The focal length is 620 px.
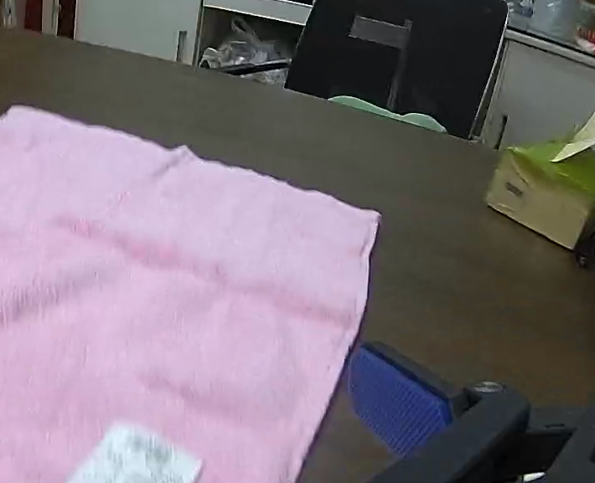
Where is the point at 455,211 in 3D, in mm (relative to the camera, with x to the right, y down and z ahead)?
(138, -24, 530)

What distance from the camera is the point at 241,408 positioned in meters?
0.271

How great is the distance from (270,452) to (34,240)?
0.632 ft

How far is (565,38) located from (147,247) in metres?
1.607

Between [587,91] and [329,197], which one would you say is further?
[587,91]

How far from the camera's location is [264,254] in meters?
0.394

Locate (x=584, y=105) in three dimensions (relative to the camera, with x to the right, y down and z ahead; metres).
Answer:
(0.810, -0.353, 1.573)

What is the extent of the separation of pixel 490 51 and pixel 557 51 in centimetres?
54.1

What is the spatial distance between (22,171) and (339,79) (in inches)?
39.86

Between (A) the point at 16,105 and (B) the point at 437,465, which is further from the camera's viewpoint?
(A) the point at 16,105

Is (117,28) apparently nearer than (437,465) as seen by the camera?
No

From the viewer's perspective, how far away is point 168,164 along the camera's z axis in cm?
48.2

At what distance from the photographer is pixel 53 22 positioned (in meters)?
1.644

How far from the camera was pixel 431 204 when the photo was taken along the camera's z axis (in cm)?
53.2

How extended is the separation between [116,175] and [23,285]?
0.157 m

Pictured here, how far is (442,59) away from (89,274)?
40.25 inches

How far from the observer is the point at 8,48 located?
2.321 feet

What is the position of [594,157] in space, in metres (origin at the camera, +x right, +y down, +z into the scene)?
(0.300, -0.076, 0.570)

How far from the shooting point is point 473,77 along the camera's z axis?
3.775 ft

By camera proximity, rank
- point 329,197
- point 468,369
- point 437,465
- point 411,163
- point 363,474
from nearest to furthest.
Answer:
point 437,465
point 363,474
point 468,369
point 329,197
point 411,163

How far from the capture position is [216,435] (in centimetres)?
25.4

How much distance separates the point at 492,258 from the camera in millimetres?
471

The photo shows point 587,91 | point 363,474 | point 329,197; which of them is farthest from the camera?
point 587,91
